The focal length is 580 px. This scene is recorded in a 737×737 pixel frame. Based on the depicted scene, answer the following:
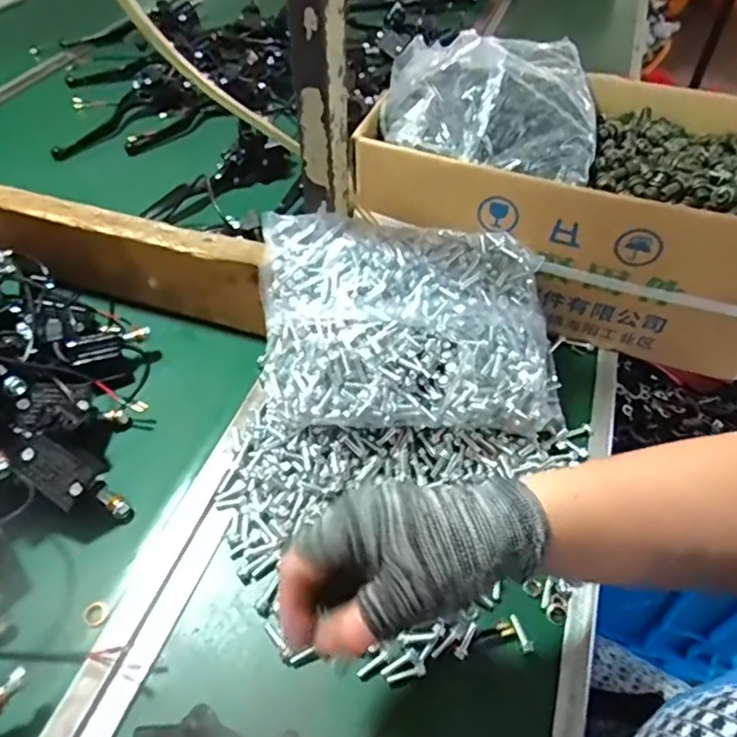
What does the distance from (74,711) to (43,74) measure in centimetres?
99.0

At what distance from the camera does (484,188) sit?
1.585 ft

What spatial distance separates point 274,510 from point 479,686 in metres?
0.18

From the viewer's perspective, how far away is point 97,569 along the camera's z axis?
41.8 centimetres

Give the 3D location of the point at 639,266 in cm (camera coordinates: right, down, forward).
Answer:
(22.6, -8.5, 48.1)

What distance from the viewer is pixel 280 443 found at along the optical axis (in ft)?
1.51

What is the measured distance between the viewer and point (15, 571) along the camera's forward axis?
1.371ft

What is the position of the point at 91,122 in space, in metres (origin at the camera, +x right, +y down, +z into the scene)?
(-0.407, -0.361, 0.851)

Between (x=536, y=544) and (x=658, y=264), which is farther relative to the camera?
(x=658, y=264)

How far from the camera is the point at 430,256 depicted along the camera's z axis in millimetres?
475

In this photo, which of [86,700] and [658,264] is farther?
[658,264]

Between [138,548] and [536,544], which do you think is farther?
[138,548]

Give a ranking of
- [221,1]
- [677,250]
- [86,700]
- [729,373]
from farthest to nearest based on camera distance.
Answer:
[221,1] > [729,373] > [677,250] > [86,700]

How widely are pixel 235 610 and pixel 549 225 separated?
0.39m

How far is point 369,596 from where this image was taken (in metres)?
0.26

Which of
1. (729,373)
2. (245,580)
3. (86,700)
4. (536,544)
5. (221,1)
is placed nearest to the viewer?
(536,544)

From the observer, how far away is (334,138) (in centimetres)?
42.9

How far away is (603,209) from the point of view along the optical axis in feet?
1.50

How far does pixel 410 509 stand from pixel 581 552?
0.10m

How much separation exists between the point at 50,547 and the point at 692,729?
1.363 ft

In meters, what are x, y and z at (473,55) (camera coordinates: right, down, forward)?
(0.088, -0.263, 0.486)

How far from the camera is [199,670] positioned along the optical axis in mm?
377

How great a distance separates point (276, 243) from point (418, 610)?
0.33 m
